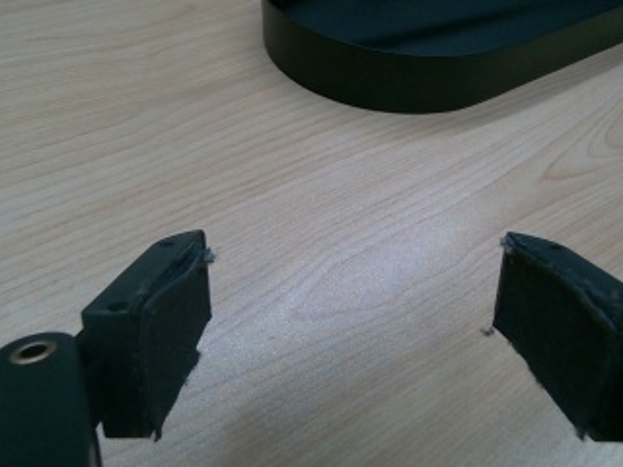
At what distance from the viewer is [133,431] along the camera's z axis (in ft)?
0.233

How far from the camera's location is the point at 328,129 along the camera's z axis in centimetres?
20.1

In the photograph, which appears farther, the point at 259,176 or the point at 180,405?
the point at 259,176

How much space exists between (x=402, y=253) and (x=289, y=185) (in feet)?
0.180

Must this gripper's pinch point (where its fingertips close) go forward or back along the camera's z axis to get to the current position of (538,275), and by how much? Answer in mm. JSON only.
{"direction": "back", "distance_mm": 30}

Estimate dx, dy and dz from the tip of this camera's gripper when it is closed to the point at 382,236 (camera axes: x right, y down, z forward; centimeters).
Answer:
(1.7, -0.6, 5.0)

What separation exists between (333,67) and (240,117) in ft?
0.167

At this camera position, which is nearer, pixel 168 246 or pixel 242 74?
pixel 168 246

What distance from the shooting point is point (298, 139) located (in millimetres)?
196

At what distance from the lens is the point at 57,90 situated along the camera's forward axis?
211 millimetres

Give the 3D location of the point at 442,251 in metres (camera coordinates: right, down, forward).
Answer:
(0.050, 0.007, 0.159)

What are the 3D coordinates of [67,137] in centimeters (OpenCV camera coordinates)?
(-11.0, -4.3, 18.9)

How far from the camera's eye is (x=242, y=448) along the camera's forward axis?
11.5 cm

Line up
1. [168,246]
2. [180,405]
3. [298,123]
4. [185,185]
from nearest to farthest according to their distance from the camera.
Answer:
1. [168,246]
2. [180,405]
3. [185,185]
4. [298,123]

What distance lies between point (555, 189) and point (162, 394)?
7.01 inches

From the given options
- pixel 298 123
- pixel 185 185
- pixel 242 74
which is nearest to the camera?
pixel 185 185

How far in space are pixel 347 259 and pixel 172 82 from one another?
13.8 centimetres

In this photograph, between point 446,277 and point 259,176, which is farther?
point 259,176

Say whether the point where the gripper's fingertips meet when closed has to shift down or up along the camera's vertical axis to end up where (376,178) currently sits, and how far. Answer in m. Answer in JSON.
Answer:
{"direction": "up", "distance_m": 0.031}

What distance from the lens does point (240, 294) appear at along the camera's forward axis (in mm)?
145

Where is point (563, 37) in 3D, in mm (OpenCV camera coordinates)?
(135, -104, 223)

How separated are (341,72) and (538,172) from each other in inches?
4.00

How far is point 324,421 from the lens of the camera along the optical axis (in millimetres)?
121

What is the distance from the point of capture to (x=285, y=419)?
120 mm

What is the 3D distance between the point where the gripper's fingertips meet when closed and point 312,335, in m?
0.036

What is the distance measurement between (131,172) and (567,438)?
0.181 metres

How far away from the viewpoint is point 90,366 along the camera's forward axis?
6.6 cm
